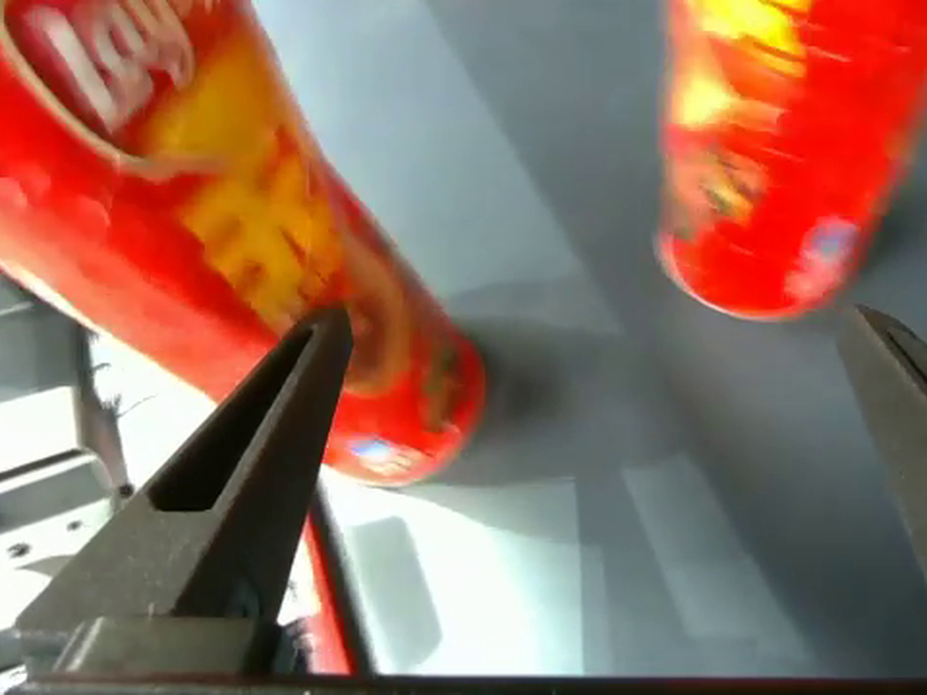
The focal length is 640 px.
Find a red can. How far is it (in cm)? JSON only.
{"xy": [134, 182], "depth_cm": 9.5}
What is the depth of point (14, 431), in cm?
41.4
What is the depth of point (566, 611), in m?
0.20
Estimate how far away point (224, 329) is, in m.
0.12
